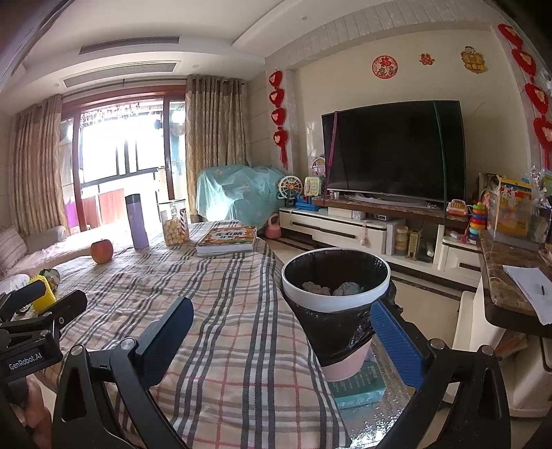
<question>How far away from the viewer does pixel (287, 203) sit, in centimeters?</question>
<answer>~218.0 cm.</answer>
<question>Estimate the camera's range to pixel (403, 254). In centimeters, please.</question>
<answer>~128.7 cm.</answer>
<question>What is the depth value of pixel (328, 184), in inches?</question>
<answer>~70.6 in.</answer>
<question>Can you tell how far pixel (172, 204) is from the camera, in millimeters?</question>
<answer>~634 mm.</answer>
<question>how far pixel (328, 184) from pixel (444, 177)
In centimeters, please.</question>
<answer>~101.6 cm.</answer>
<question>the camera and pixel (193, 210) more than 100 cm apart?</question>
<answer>Yes.</answer>
